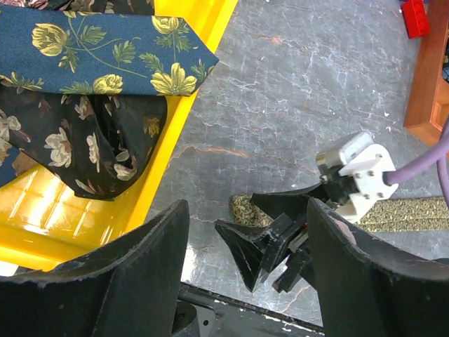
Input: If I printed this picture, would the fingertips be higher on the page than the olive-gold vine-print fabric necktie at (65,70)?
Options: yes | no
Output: no
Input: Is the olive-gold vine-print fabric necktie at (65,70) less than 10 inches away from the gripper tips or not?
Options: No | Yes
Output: Yes
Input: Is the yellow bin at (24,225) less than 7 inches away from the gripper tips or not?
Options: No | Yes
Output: No
